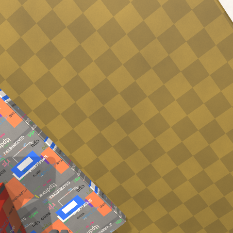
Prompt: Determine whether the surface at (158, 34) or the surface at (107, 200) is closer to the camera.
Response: The surface at (158, 34).

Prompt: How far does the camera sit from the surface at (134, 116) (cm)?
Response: 25.7 cm.

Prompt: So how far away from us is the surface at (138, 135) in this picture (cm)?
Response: 26.1 cm.

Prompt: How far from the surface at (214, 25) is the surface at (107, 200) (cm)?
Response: 18.3 cm.

